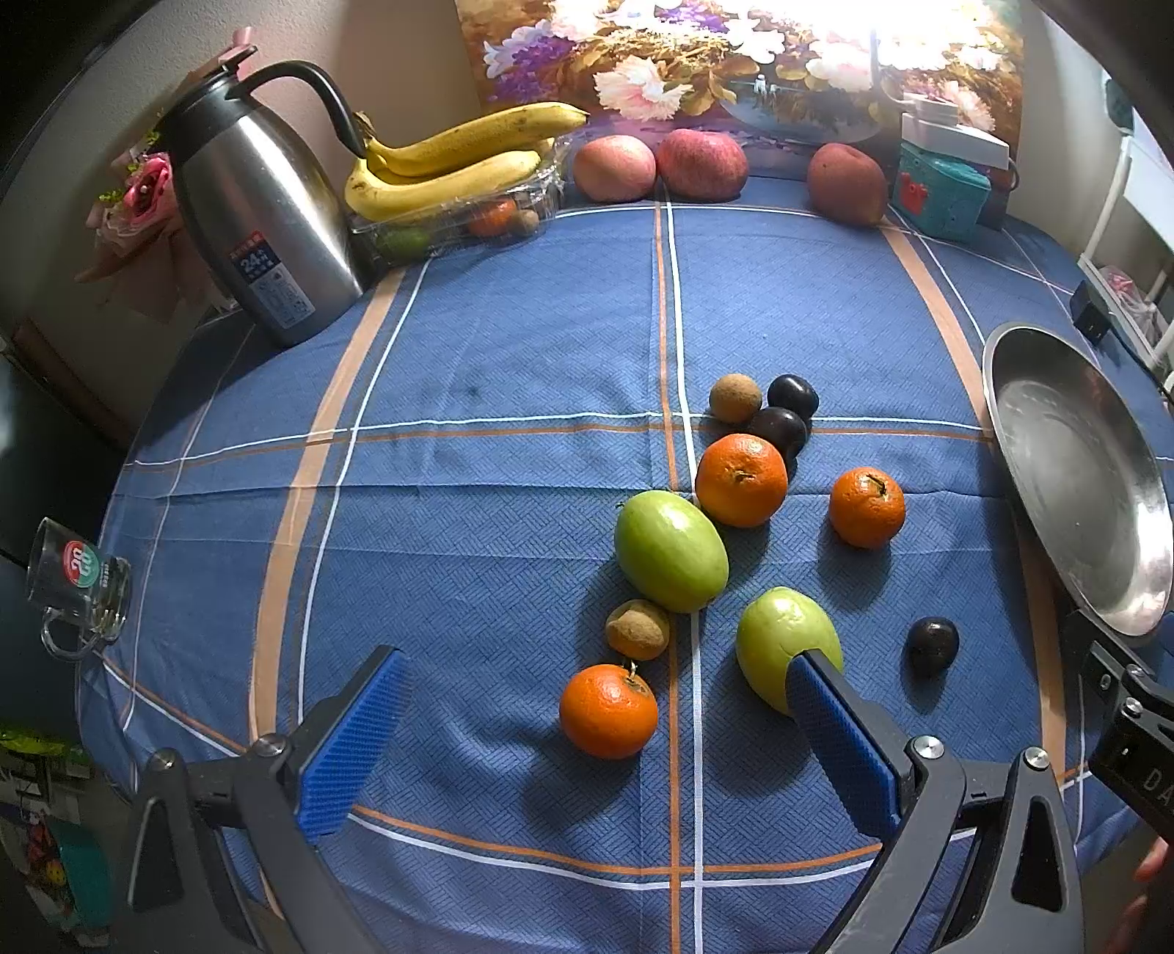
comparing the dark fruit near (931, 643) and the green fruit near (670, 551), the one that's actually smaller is the dark fruit.
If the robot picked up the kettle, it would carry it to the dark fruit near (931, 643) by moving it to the right in the frame.
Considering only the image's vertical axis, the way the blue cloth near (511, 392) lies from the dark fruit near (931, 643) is up.
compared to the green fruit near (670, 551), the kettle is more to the left in this shot.
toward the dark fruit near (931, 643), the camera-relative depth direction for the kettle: closer
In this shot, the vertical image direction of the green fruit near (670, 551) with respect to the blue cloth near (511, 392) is down.
